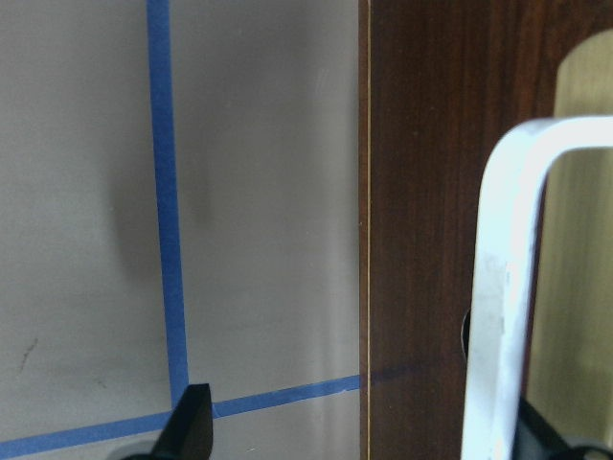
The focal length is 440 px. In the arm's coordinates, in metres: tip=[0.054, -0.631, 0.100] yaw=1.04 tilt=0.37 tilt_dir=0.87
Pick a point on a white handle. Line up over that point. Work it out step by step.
White handle: at (520, 162)
Where the gripper would land: (267, 302)
Gap right in the image ≈ 0.034 m
Gap up in the image ≈ 0.082 m
Image right, in the arm's axes = (cos(yaw), sin(yaw)) = (cos(1.04), sin(1.04)) = (0.506, 0.862)
Image up, in the arm's axes = (-sin(yaw), cos(yaw)) = (-0.862, 0.506)
Move = gap right * image right + gap up * image up = 0.034 * (0.506, 0.862) + 0.082 * (-0.862, 0.506) = (-0.053, 0.071) m
Target = tip + move = (0.054, -0.631) + (-0.053, 0.071) = (0.001, -0.560) m
Distance to move = sqrt((-0.053)^2 + 0.071^2) = 0.089 m
Lined up before the move (within 0.02 m)? 0.089 >= 0.02, so no
